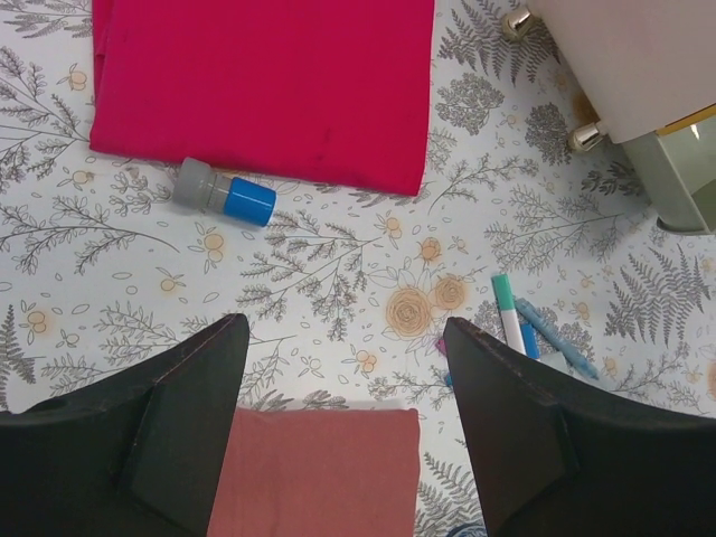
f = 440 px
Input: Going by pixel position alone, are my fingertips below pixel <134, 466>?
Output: No
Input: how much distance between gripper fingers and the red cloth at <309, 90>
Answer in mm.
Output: Approximately 237 mm
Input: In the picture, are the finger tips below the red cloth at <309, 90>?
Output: Yes
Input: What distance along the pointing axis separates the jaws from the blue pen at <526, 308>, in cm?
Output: Approximately 13.9 cm
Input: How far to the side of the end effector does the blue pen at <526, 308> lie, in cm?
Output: Right by 15.4 cm
